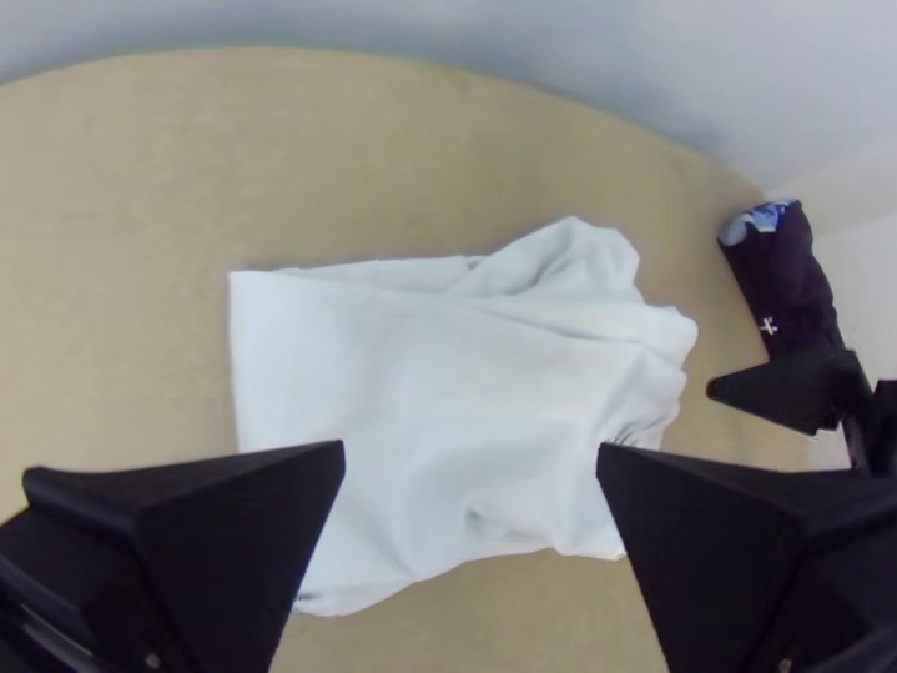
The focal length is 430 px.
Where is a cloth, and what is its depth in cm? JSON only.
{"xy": [399, 397], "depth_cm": 23.3}
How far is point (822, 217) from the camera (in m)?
0.746
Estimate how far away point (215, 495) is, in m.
0.053
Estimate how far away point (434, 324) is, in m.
0.237
